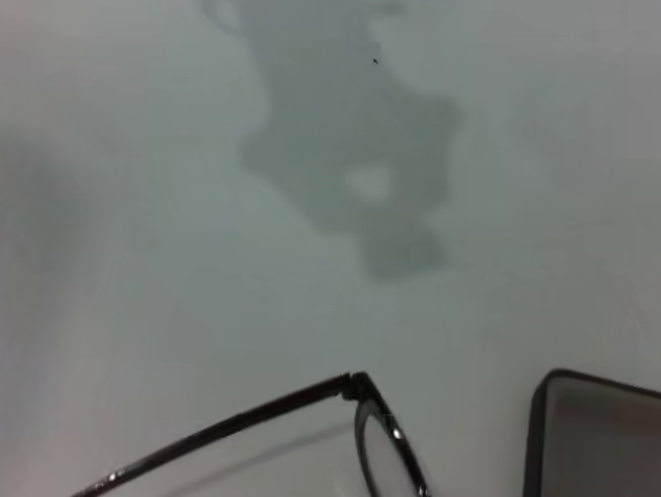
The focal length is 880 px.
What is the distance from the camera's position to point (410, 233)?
1.137 ft

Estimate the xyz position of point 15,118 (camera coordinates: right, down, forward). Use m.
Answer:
(-0.124, -0.051, 0.351)

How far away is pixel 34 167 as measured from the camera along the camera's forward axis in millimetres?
341

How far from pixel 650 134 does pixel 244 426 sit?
0.221 meters

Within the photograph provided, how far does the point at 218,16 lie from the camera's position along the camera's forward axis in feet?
1.283

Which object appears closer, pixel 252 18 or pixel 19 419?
pixel 19 419

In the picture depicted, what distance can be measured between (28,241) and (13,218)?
1.2 cm

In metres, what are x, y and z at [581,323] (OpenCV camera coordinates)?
(0.096, 0.028, 0.335)

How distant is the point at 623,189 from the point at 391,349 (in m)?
0.128

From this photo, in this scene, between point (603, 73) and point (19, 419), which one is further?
point (603, 73)

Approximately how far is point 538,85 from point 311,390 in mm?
180

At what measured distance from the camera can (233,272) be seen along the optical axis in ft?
1.079

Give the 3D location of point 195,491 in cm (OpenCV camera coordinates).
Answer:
(-4.3, 7.8, 28.6)

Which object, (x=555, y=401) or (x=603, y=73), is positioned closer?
(x=555, y=401)

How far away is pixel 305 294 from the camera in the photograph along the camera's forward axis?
12.90 inches

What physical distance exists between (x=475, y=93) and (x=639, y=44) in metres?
0.091

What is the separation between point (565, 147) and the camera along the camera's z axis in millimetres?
378

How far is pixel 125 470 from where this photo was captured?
0.288 meters

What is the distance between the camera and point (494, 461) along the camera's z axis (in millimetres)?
305

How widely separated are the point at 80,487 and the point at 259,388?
6.5 centimetres

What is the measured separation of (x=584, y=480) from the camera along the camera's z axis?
0.947ft
